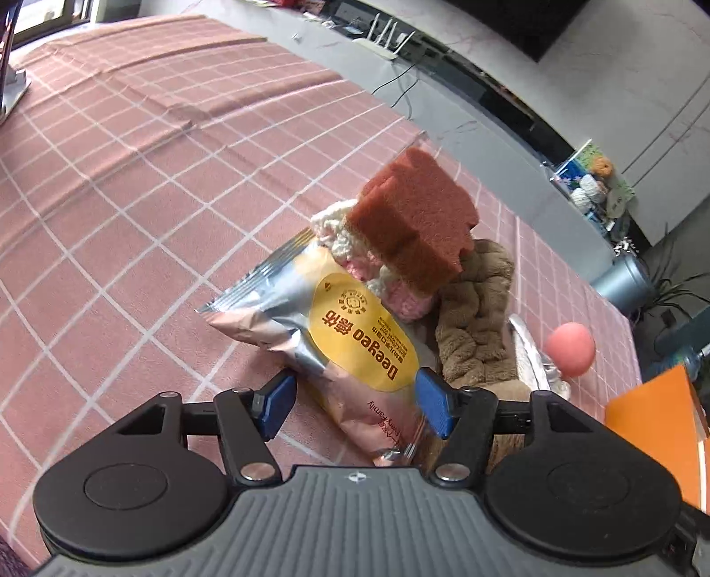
- Could you estimate how far the point at column 367, row 45 is from the camera?
- 112.8 centimeters or so.
- Camera-to-point at column 300, row 211 range?
- About 24.2 centimeters.
- please estimate depth for the point at column 556, row 104
- Depth: 112.3 centimeters.
- At what distance from the camera does the point at column 560, row 328 appear?
- About 26.0 centimeters from the camera.
- What is the distance between the camera and the point at column 345, row 329?
- 15.8 centimeters from the camera.
- The point at column 493, row 166 — depth?
- About 124.4 centimeters from the camera.
- does the point at column 602, row 246 exceed 60 centimeters in distance from the camera
Return a boolean.
- true
